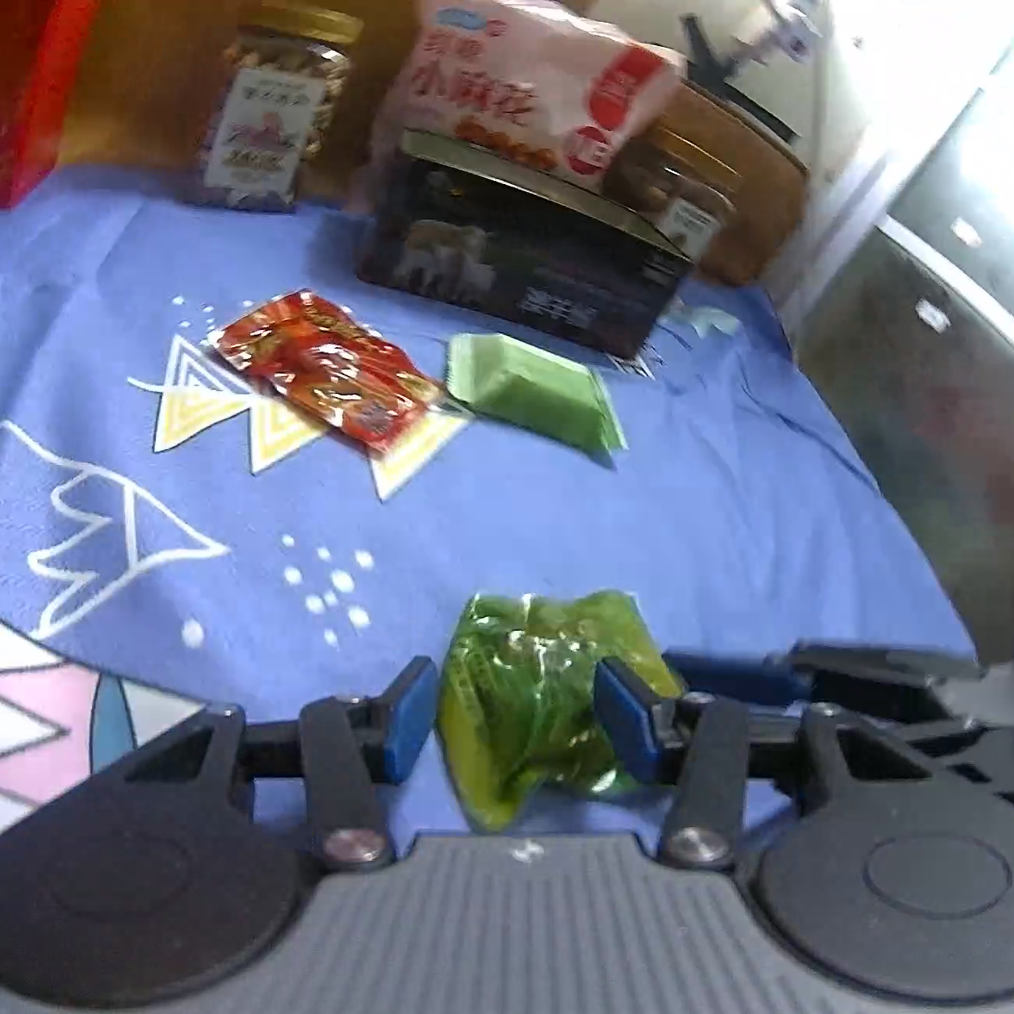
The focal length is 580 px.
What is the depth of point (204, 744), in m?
0.082
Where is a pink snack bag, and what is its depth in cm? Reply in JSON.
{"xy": [536, 94], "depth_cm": 34.9}
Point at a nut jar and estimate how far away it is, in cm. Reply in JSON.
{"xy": [274, 118], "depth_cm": 28.1}
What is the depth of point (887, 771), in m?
0.071
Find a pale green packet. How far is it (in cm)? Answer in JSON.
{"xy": [536, 387], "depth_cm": 26.5}
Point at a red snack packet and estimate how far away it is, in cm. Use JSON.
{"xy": [329, 375], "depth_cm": 21.9}
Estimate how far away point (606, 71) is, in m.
0.358
